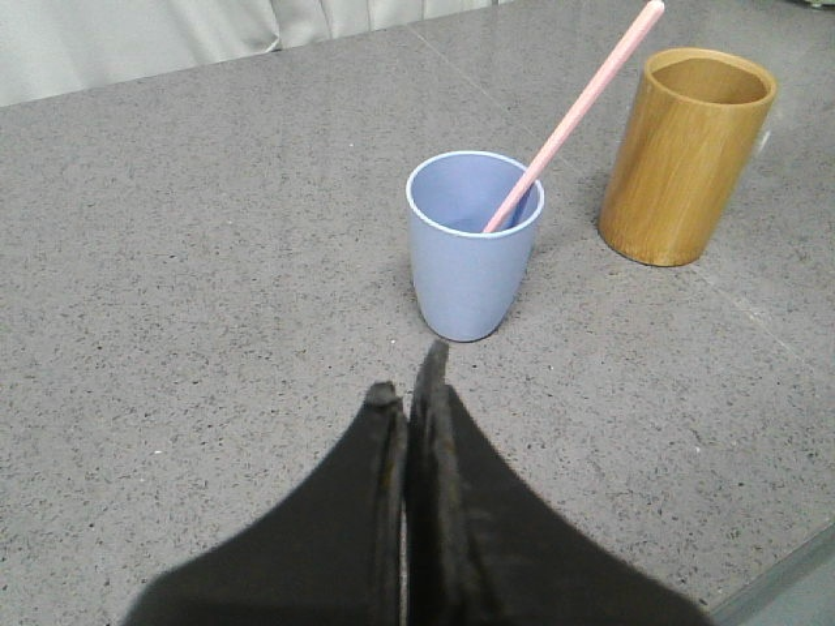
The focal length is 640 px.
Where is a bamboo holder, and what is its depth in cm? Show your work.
Location: (676, 179)
Edges: (648, 264), (719, 52)
Apparent size = sqrt((719 - 648)**2 + (264 - 52)**2) = 224 px
Actual size ~ 15.1 cm
Distance = focal length * actual size / apparent size = 640 * 15.1 / 224 = 43.1 cm
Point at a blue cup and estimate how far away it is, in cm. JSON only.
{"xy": [467, 270], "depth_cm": 35.6}
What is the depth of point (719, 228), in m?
0.509
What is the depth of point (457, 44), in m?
0.726
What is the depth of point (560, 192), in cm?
53.8
